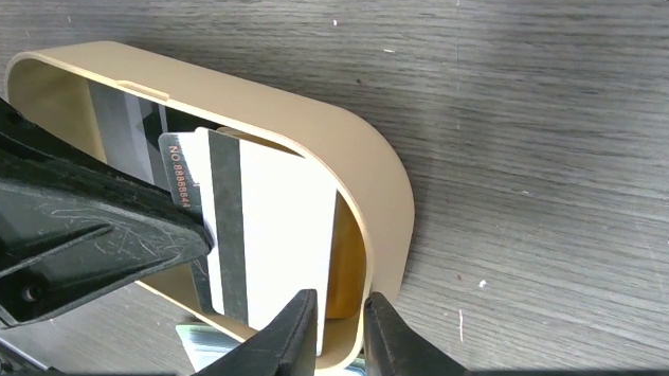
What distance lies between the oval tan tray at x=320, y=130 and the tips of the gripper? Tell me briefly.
Around 5.4 cm to the oval tan tray.
